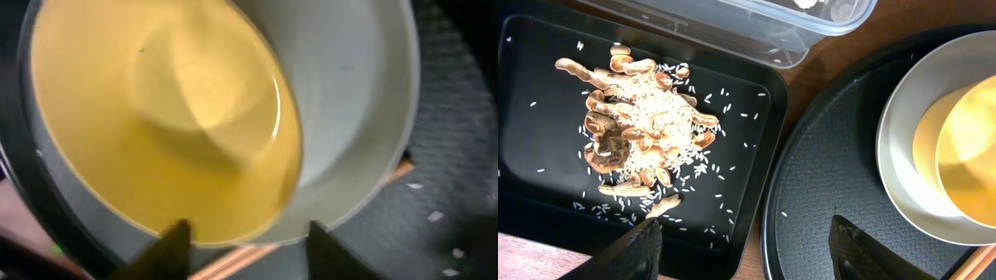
Input: How far ahead, along the approach direction, is the shallow black tray at x=755, y=148 from the gripper fingers?
Output: 13.8 cm
Input: Where does the shallow black tray at x=755, y=148 sit laterally compared with the fingertips?
Output: 0.8 cm to the right
